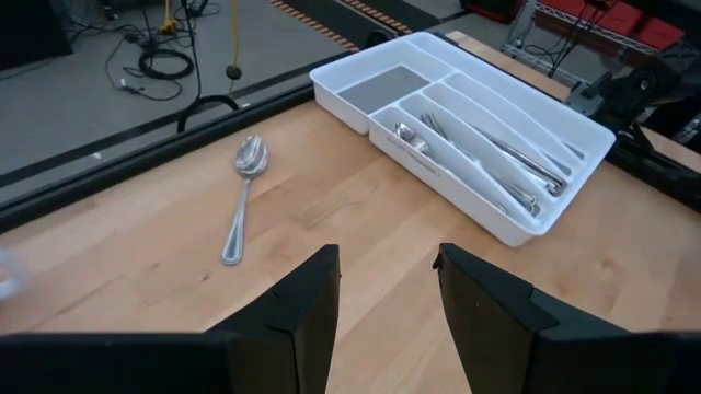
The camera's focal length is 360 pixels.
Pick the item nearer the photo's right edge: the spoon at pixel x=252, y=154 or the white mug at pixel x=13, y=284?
The spoon
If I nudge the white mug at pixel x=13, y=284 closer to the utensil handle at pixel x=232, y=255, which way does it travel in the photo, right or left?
Right
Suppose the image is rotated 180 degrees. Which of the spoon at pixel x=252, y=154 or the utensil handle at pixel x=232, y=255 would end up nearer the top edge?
The utensil handle
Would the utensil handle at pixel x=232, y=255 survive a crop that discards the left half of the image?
No
